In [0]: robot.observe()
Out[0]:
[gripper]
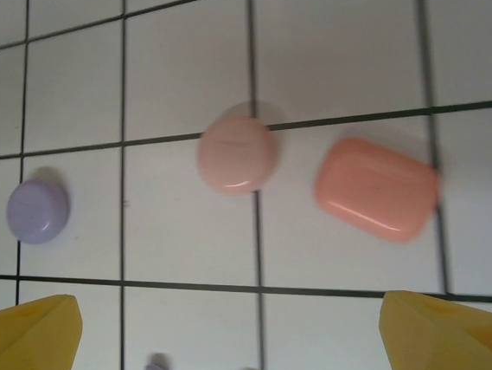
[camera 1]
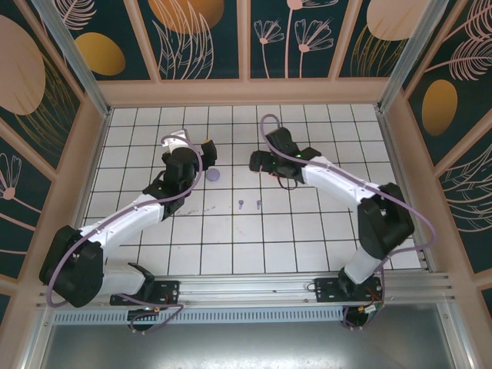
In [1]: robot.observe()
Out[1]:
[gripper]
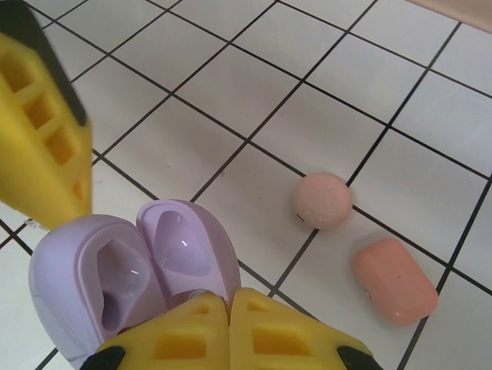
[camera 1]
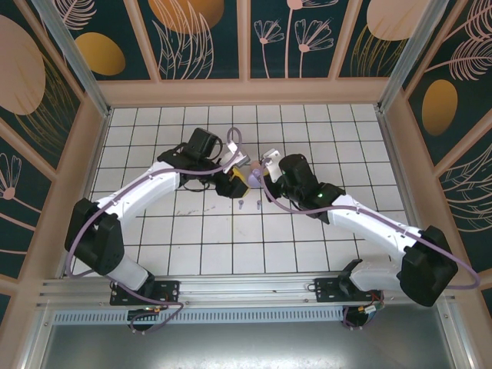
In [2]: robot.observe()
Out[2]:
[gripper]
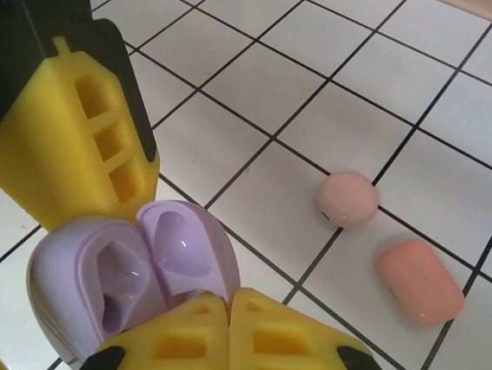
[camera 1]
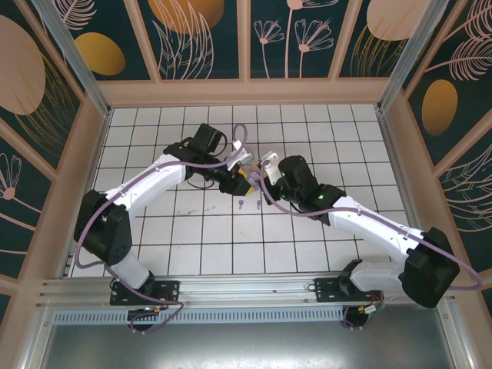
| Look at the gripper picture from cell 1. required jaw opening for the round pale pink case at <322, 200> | 49 mm |
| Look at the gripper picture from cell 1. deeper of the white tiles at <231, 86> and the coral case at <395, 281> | The white tiles |
